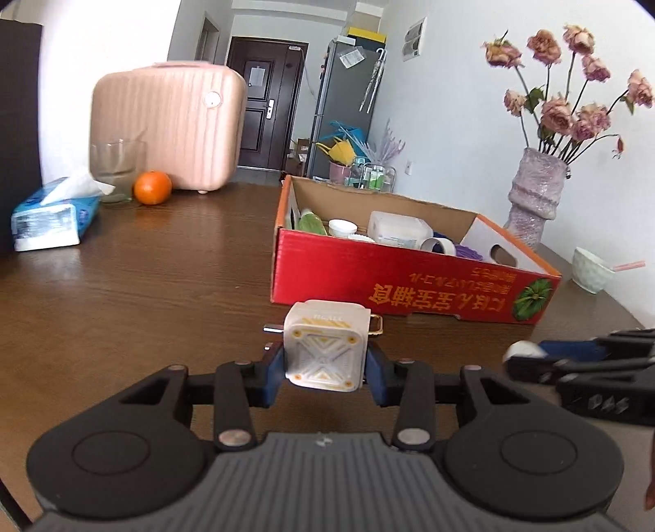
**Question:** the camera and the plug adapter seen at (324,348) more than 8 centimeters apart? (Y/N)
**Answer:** Y

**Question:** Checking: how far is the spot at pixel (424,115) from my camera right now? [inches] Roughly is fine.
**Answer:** around 66 inches

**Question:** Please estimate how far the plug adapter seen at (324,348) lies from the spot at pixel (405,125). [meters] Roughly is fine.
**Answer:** around 2.21 meters

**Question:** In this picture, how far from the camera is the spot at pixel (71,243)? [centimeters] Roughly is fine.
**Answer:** around 27 centimeters

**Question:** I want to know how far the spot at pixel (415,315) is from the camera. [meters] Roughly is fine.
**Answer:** around 0.29 meters

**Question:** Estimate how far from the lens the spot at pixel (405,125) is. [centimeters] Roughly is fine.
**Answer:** around 196 centimeters

